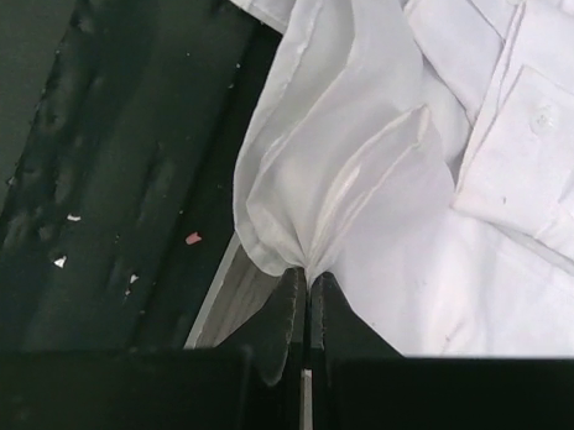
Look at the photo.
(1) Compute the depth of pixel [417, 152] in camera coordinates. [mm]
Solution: Approximately 173 millimeters.
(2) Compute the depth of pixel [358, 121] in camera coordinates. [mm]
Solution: Approximately 158 millimeters.
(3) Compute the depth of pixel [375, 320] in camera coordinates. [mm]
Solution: Approximately 210 millimeters.
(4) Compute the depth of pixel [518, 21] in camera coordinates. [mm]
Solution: Approximately 205 millimeters.
